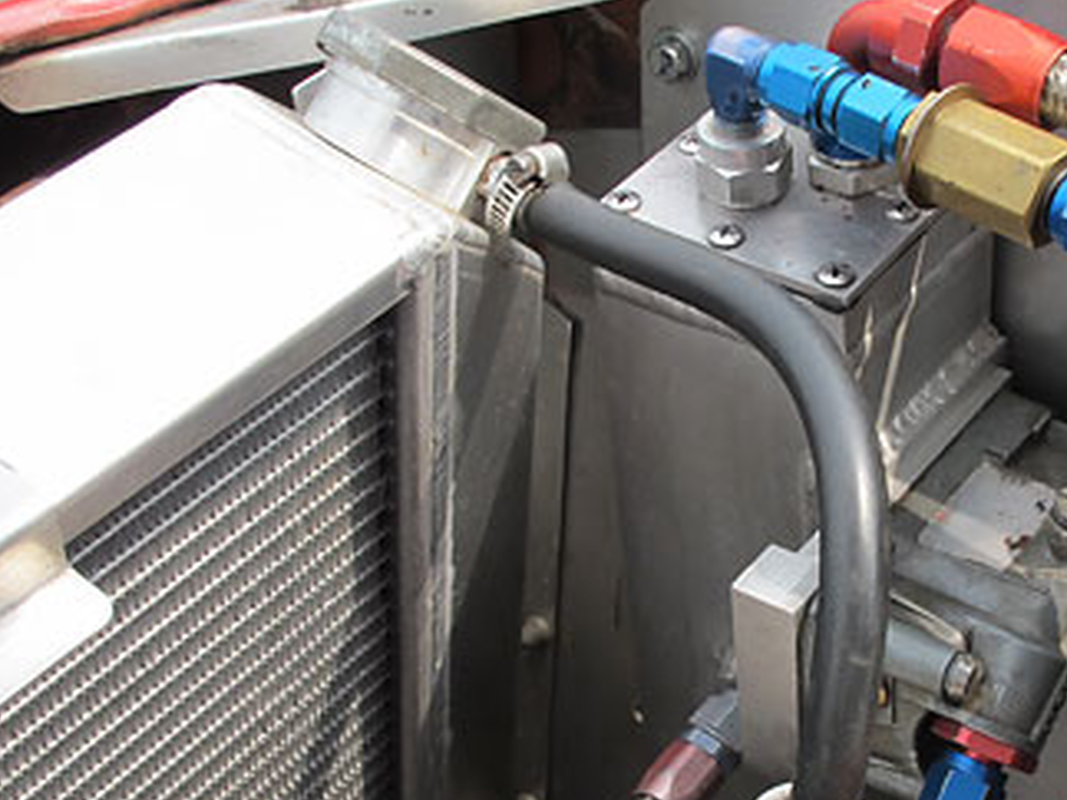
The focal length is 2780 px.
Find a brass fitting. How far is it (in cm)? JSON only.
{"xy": [982, 163], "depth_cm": 71.6}
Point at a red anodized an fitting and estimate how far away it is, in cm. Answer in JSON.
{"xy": [949, 44], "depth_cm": 73.5}
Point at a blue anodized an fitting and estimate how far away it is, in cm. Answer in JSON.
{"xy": [807, 94], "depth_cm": 74.0}
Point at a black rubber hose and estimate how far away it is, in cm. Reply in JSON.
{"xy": [830, 471], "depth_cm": 66.3}
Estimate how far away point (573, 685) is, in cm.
90.9
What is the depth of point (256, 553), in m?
0.685
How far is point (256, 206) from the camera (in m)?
0.665
